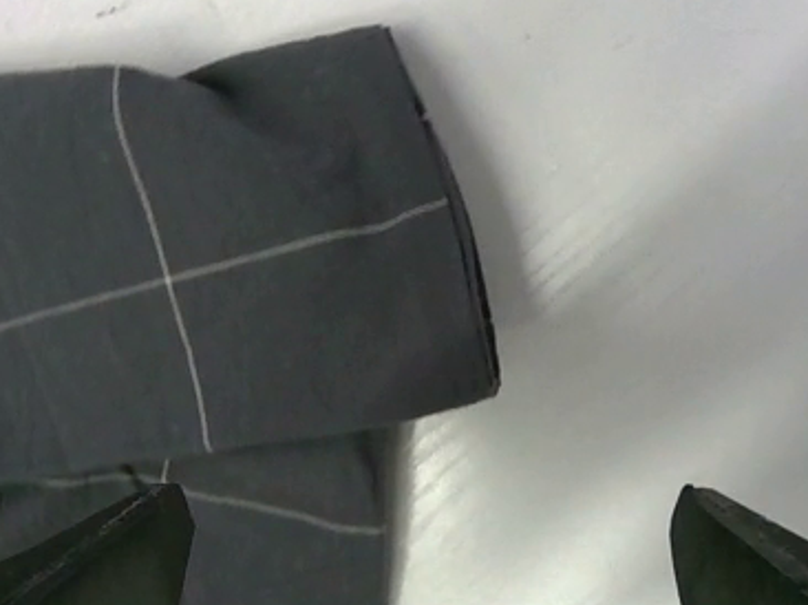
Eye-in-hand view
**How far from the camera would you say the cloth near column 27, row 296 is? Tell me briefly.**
About 23.2 cm from the camera.

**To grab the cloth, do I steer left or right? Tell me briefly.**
Left.

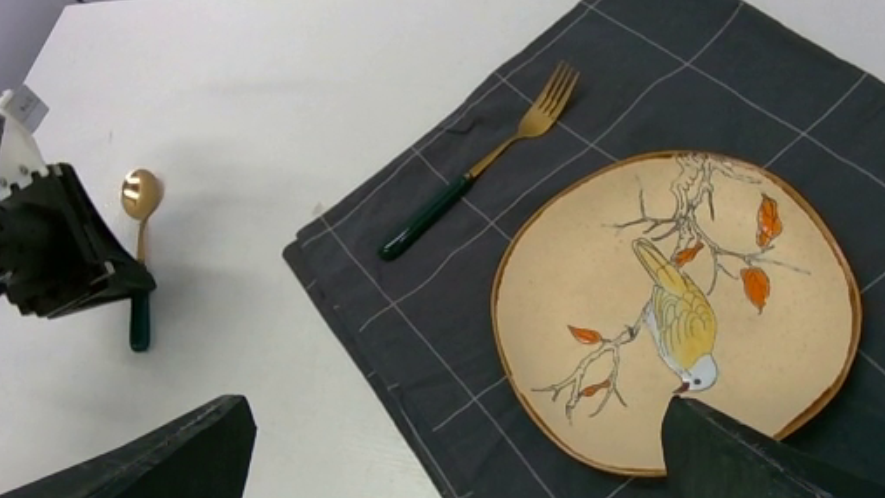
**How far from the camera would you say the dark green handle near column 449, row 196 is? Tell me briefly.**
About 49.4 cm from the camera.

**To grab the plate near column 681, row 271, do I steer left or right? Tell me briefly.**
Right.

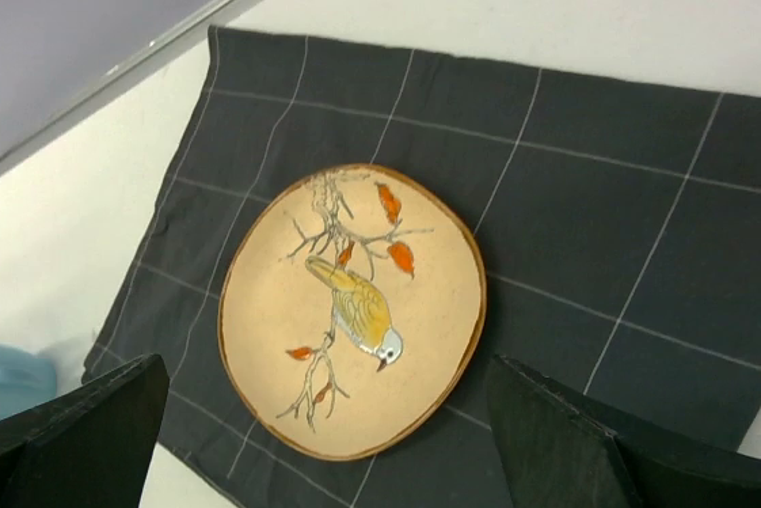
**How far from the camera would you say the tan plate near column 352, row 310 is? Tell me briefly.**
About 37.4 cm from the camera.

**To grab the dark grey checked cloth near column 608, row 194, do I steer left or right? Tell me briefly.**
Right.

